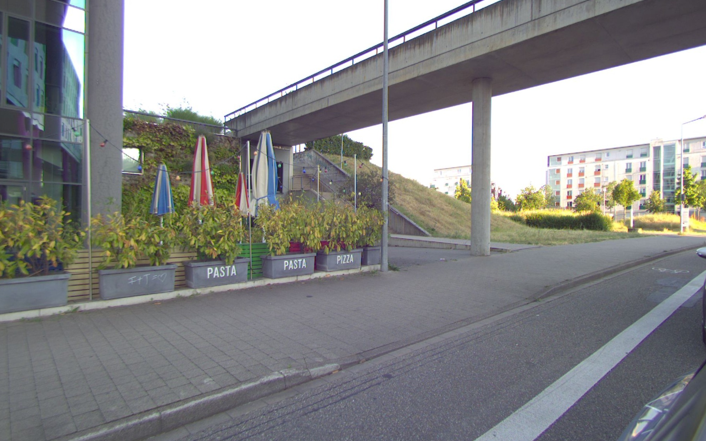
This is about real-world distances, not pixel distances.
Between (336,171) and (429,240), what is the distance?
36.0 ft

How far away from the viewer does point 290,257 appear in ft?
24.4

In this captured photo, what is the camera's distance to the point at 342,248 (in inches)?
349

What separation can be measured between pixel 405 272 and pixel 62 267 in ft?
20.7

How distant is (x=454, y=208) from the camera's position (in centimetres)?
2683

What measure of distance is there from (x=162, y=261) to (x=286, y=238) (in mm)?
2146

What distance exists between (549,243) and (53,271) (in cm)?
1656

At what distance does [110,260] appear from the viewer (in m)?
6.04

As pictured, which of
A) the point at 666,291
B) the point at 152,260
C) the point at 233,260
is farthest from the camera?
the point at 666,291

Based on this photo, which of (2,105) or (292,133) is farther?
(292,133)

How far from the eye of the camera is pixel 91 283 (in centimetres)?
572

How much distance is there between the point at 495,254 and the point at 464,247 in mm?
2439

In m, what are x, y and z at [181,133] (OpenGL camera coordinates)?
(-8.63, 4.20, -19.29)

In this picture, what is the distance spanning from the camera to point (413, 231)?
20695 millimetres

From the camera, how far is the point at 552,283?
745cm

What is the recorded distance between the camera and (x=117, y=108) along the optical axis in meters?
7.39

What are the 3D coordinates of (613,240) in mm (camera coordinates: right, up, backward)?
(12369, -914, -18604)

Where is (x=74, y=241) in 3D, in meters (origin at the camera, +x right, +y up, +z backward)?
(-3.84, -0.28, -5.29)

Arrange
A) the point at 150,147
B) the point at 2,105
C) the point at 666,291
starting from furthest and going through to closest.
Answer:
the point at 150,147
the point at 2,105
the point at 666,291

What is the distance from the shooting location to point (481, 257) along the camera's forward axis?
1148 centimetres

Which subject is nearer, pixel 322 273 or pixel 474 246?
pixel 322 273

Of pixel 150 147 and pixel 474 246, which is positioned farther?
pixel 150 147

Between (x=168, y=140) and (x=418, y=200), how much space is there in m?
15.4
